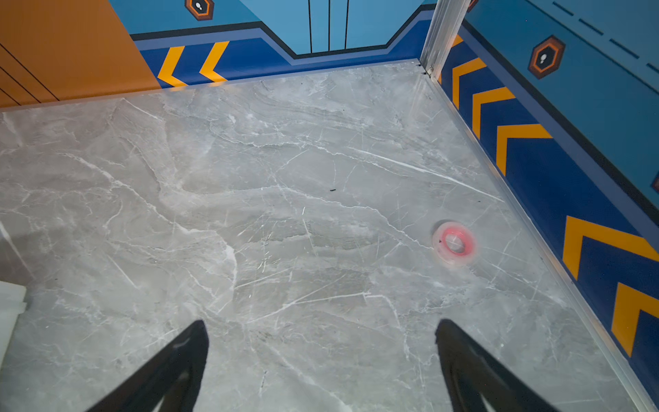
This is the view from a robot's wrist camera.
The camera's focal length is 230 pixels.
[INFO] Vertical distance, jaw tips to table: 17 cm
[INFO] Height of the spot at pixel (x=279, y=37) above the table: 5 cm
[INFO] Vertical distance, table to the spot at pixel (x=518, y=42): 10 cm
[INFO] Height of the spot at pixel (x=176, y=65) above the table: 2 cm
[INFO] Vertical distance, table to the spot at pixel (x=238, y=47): 4 cm
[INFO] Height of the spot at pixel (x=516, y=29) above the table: 11 cm
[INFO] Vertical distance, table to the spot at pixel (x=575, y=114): 8 cm
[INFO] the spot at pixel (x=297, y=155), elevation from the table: 0 cm
